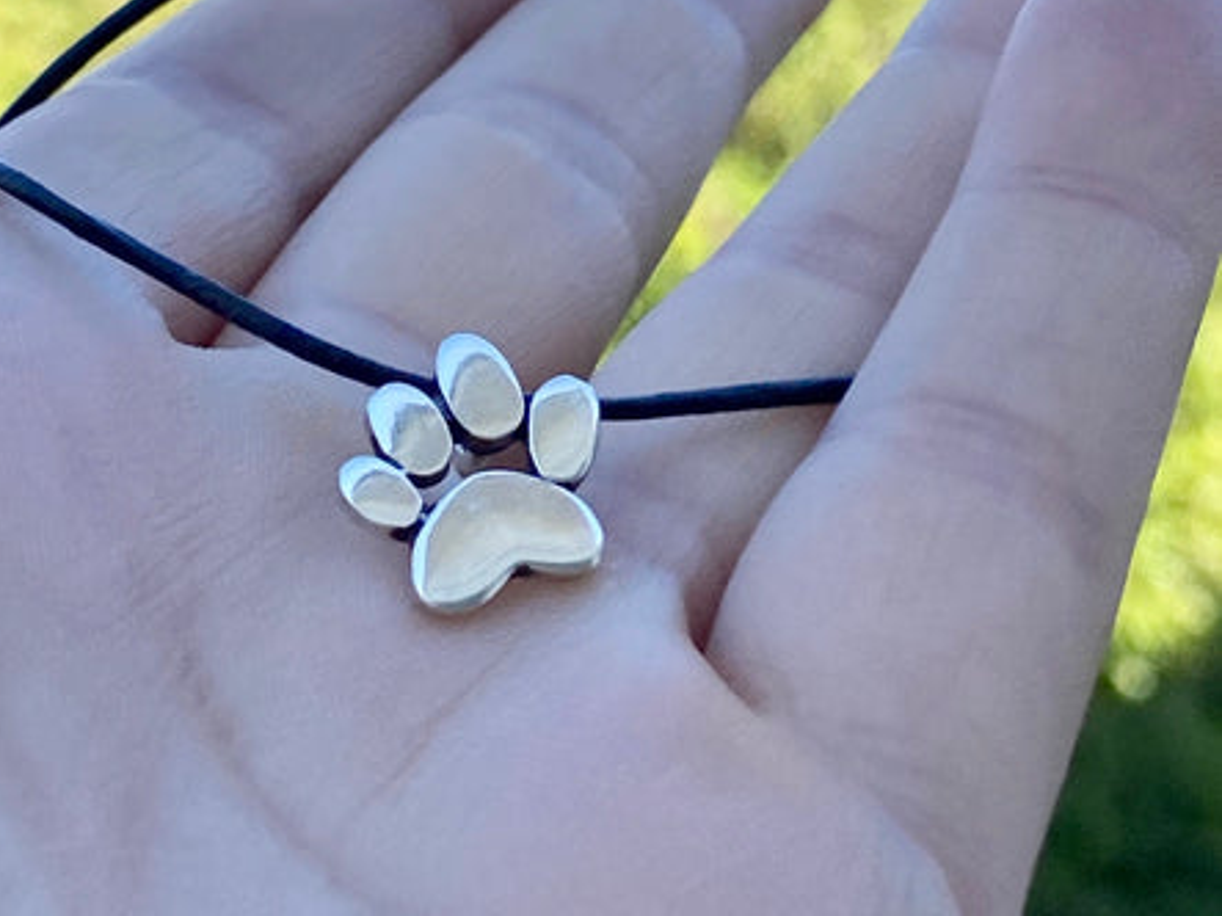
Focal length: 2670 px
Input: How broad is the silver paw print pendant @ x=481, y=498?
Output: 2.0 centimeters
